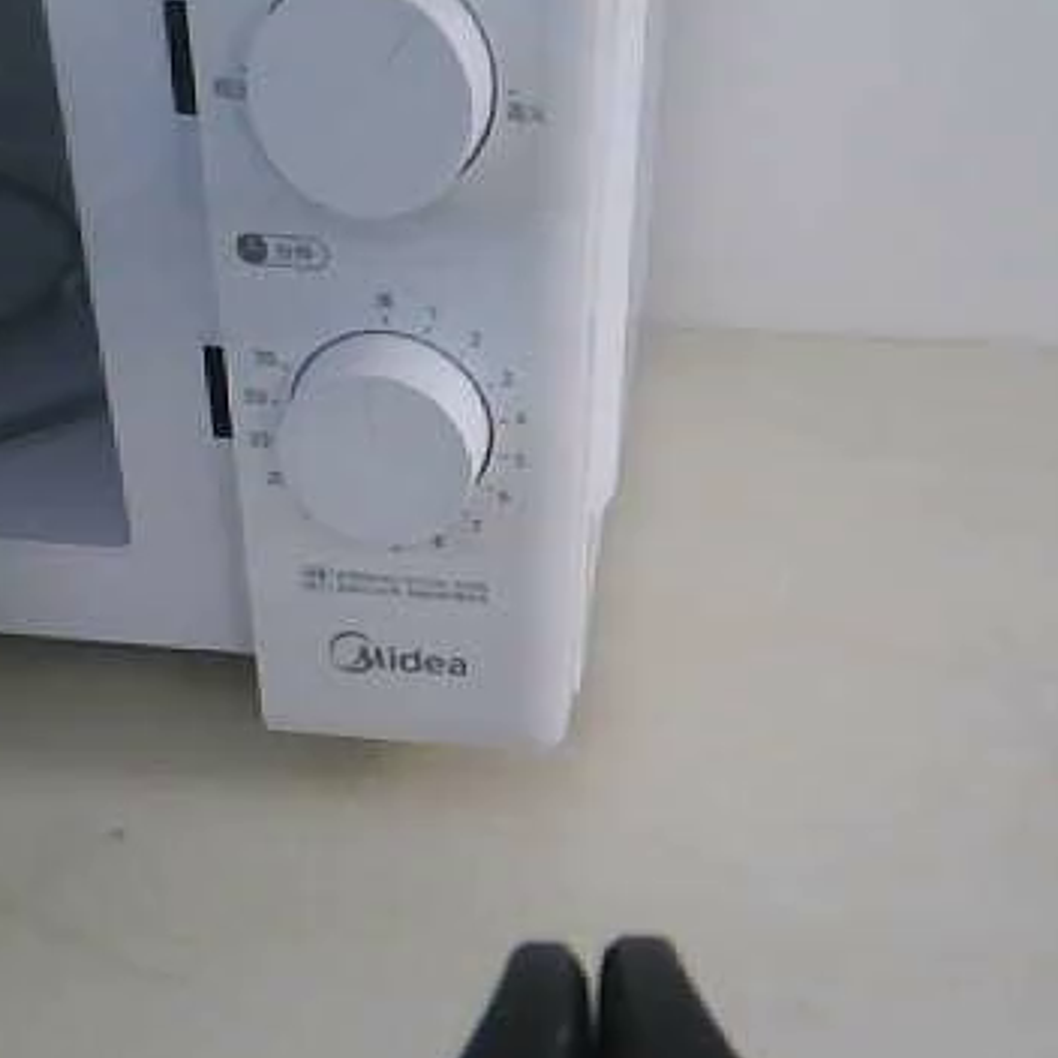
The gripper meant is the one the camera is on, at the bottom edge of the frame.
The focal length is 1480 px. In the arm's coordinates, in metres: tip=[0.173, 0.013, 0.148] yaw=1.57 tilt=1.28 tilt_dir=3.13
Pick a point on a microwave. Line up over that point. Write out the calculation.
Microwave: at (199, 320)
Where the gripper would land: below the picture
Offset right in the picture ≈ -0.089 m
Offset up in the picture ≈ 0.250 m
Picture right, in the arm's axes = (cos(yaw), sin(yaw)) = (cos(1.57), sin(1.57)) = (0.001, 1.000)
Picture up, in the arm's axes = (-sin(yaw), cos(yaw)) = (-1.000, 0.001)
Move = offset right * picture right + offset up * picture up = -0.089 * (0.001, 1.000) + 0.250 * (-1.000, 0.001) = (-0.250, -0.089) m
Target = tip + move = (0.173, 0.013) + (-0.250, -0.089) = (-0.077, -0.076) m
Distance to move = sqrt((-0.250)^2 + (-0.089)^2) = 0.265 m
Lined up already (within 0.02 m)? 0.265 >= 0.02, so no
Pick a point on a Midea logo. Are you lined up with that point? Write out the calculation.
Midea logo: at (359, 653)
Where the gripper would land: below the picture
Offset right in the picture ≈ -0.052 m
Offset up in the picture ≈ 0.220 m
Picture right, in the arm's axes = (cos(yaw), sin(yaw)) = (cos(1.57), sin(1.57)) = (0.001, 1.000)
Picture up, in the arm's axes = (-sin(yaw), cos(yaw)) = (-1.000, 0.001)
Move = offset right * picture right + offset up * picture up = -0.052 * (0.001, 1.000) + 0.220 * (-1.000, 0.001) = (-0.220, -0.052) m
Target = tip + move = (0.173, 0.013) + (-0.220, -0.052) = (-0.047, -0.039) m
Distance to move = sqrt((-0.220)^2 + (-0.052)^2) = 0.226 m
Lined up (within 0.02 m)? 0.226 >= 0.02, so no
